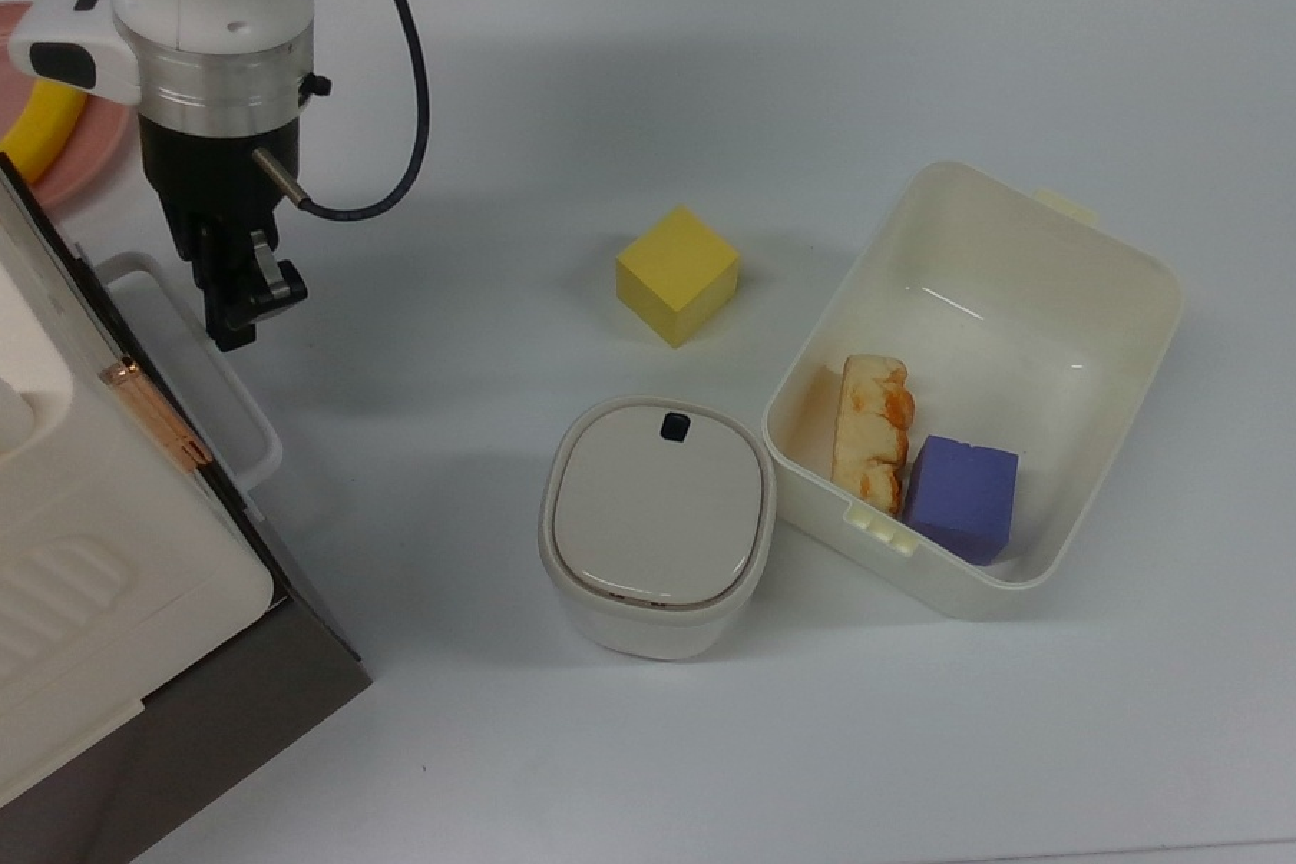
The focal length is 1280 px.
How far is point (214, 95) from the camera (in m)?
0.568
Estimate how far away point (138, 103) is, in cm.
58.3
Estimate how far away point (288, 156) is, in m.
0.634
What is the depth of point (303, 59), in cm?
58.8
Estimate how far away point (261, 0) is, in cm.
54.7
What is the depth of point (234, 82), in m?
0.566
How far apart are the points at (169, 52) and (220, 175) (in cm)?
7.5
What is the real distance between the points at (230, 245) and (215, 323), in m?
0.085
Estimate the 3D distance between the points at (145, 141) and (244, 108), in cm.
7.1
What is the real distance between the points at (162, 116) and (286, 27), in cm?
7.2
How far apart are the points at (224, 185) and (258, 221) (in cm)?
3.1
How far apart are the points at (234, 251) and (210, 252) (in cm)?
2.0
